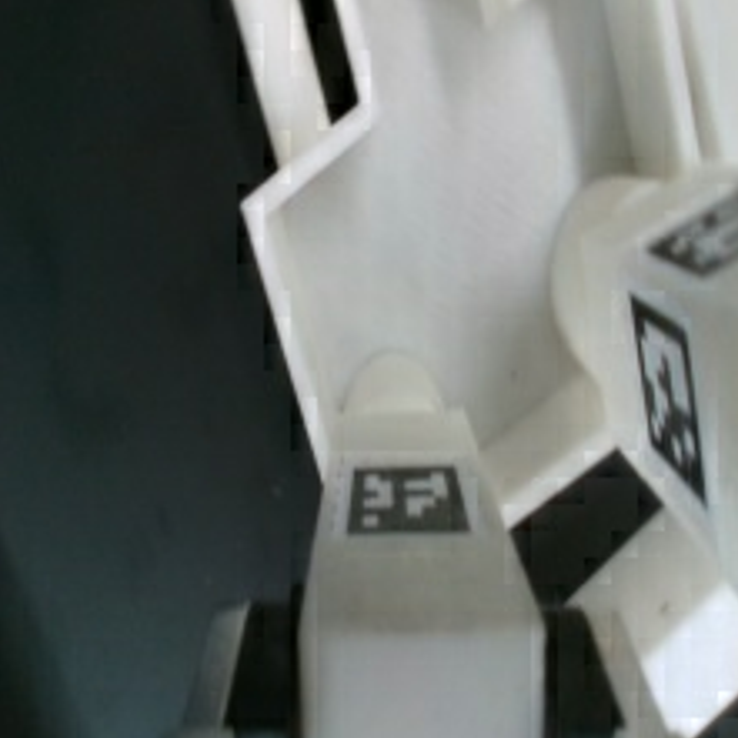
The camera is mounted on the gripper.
The estimated depth of the spot at pixel <158, 646> from the camera is 173 mm.
Seen from the camera, the spot at pixel <302, 445> lies further off than the spot at pixel <659, 235> by about 58 mm.
The scene depth at the spot at pixel <682, 175> is 121 mm.
The picture puts the spot at pixel <205, 292> at a depth of 158 mm.
Measured from the camera, the spot at pixel <285, 51> is 134 mm away.
The direct distance between the spot at pixel <205, 292> and the spot at pixel <419, 288> works out to 64 mm.
The estimated depth of the spot at pixel <419, 288> from the camera is 156 mm.
Between the spot at pixel <302, 445> and the spot at pixel <682, 175>, the distance is 110 mm.
